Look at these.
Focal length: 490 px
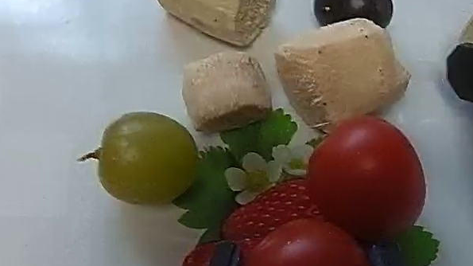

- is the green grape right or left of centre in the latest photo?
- left
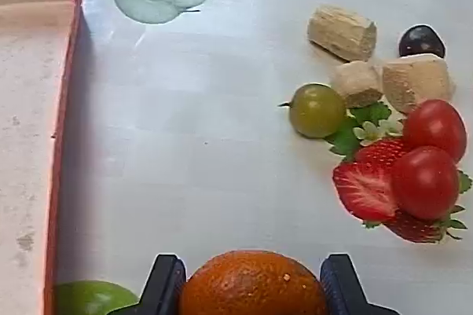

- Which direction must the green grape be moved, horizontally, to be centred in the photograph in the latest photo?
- left
